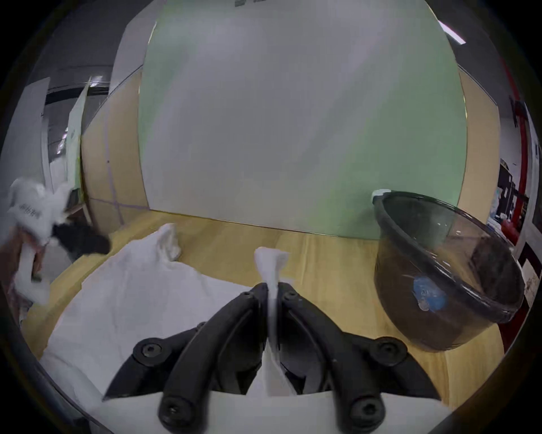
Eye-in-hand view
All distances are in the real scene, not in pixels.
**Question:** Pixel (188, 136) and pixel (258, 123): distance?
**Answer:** 223 millimeters

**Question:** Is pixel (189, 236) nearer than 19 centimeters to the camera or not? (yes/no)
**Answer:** no

